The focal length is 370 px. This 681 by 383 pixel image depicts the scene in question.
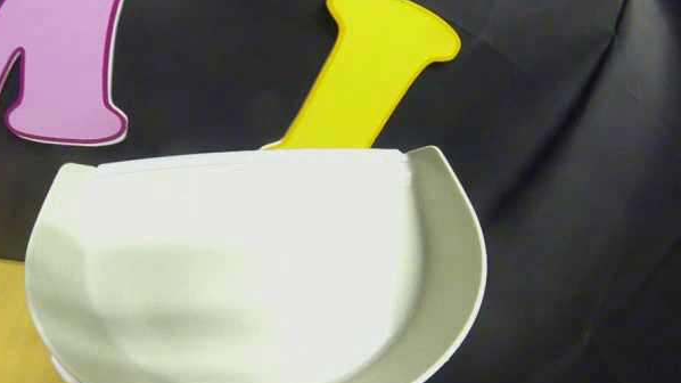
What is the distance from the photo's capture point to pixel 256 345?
129mm

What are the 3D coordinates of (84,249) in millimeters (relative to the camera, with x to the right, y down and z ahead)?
(-119, 27, 139)

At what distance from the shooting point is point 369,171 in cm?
17.8

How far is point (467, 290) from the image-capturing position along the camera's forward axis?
0.133 metres

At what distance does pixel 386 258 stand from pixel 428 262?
0.019 m

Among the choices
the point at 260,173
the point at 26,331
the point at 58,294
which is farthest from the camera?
the point at 26,331

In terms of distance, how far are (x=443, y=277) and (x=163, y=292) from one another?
121 millimetres

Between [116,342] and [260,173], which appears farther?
[260,173]

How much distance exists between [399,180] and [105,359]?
0.159 metres

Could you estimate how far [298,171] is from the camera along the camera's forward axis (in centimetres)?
17.2

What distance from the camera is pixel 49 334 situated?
3.53 inches

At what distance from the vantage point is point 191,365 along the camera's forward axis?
0.120 m

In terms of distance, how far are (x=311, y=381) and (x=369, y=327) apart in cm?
3.4

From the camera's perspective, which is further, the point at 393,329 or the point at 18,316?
the point at 18,316

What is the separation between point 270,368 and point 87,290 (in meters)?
0.093

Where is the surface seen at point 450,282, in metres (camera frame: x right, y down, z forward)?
(0.047, 0.040, 0.143)

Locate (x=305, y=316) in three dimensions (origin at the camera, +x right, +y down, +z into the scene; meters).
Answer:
(-0.013, 0.057, 0.139)

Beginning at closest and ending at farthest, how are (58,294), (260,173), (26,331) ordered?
1. (58,294)
2. (260,173)
3. (26,331)

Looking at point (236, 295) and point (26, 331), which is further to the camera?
point (26, 331)

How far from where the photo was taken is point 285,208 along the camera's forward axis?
163 mm

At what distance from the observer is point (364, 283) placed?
0.493 feet

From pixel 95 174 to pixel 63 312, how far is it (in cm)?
8.5

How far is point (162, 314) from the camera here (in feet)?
0.431
